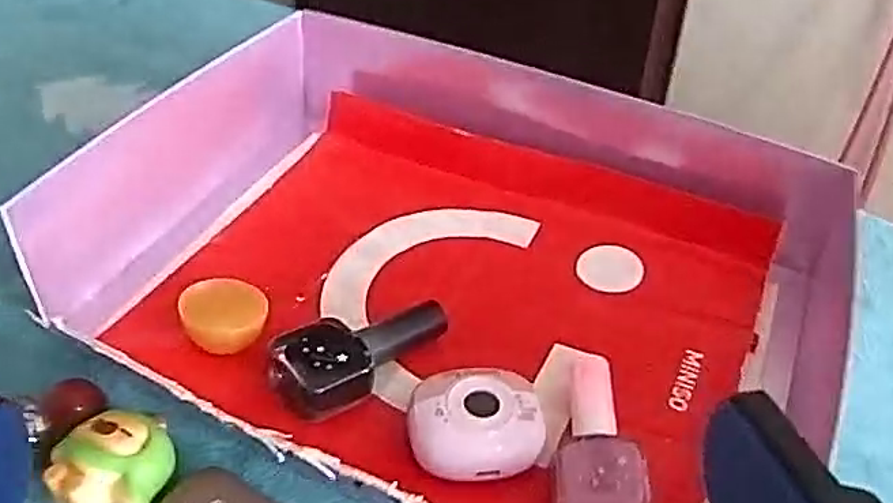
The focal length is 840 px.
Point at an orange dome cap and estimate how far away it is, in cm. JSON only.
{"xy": [221, 314], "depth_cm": 33.4}
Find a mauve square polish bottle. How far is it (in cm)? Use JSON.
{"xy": [595, 477], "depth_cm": 26.9}
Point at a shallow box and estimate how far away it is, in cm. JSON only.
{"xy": [157, 157], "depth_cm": 38.9}
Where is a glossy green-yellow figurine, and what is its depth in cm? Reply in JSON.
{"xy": [109, 460], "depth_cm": 26.0}
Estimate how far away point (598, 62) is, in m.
1.112
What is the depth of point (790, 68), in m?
1.225
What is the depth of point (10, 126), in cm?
48.4
